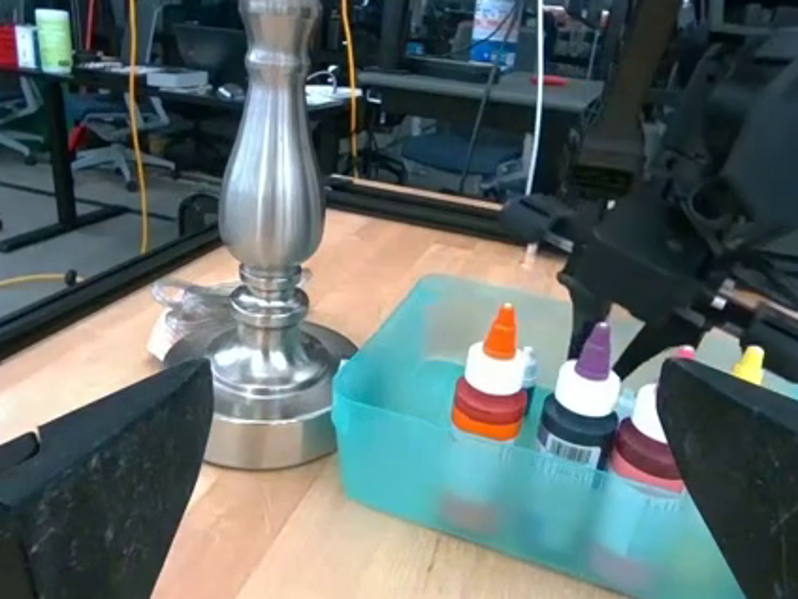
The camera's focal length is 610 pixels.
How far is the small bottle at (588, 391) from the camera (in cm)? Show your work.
Physical size ≈ 2.8 cm
Edges: (558, 382), (616, 400)
Size in pixels = sqrt((616 - 558)^2 + (400 - 382)^2) = 61 px
Depth = focal length * physical size / size in pixels = 610 * 2.8 / 61 = 28.0 cm
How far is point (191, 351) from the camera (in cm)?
37.3
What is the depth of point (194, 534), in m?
0.293
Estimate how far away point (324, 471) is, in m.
0.345
